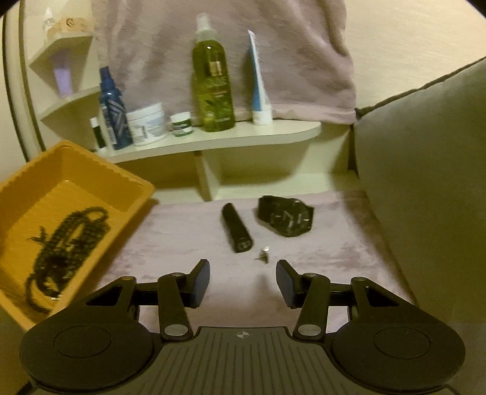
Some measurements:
**Question:** Is the dark cylindrical tube too broad to fit between fingers with a 1 cm opening? Write 1 for yes and 0 for no.
**Answer:** 1

**Question:** In image coordinates, is the black watch located right or left of the towel at <182, 231>?
**Answer:** right

**Question:** Does the black watch span less than 11 cm in width? Write 1 for yes and 0 for no.
**Answer:** 1

**Question:** Please say whether the small silver earring appears left or right of the towel at <182, 231> in the photo.
**Answer:** right

**Question:** In image coordinates, is the small silver earring located right or left of the beads?
**Answer:** right

